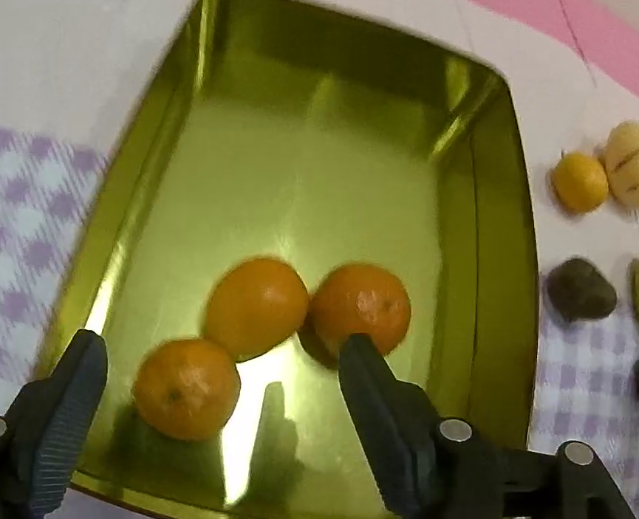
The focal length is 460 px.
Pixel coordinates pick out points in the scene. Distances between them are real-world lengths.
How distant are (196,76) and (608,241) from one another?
29.1 centimetres

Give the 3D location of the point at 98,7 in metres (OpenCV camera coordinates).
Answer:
(-0.135, -0.163, 0.233)

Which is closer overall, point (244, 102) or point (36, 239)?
point (36, 239)

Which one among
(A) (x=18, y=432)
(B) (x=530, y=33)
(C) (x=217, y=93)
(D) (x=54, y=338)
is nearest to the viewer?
(A) (x=18, y=432)

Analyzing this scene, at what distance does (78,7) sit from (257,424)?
26.8 cm

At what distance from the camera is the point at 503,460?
0.076m

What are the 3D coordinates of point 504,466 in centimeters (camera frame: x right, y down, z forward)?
(3.8, 4.0, 7.7)

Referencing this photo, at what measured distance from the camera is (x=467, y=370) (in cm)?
21.0

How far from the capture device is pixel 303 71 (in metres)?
0.250

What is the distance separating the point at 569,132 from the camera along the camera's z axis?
1.002 ft

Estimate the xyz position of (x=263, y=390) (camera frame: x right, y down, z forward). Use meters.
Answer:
(-0.022, 0.054, 0.181)

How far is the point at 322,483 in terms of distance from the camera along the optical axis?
17.4cm

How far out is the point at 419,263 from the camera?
0.224 metres

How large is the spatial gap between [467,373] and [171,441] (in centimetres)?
13.7

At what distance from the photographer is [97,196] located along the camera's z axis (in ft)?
0.460

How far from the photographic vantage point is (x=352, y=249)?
0.216 m

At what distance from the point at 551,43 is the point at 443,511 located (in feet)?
1.397

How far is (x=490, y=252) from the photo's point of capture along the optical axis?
221 millimetres

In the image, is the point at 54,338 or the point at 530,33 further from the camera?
the point at 530,33

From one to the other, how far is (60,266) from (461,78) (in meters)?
0.231

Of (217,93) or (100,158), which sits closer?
(100,158)

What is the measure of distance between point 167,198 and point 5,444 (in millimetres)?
152

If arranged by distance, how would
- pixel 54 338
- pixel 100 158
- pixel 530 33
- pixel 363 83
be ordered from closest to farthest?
pixel 54 338 → pixel 100 158 → pixel 363 83 → pixel 530 33
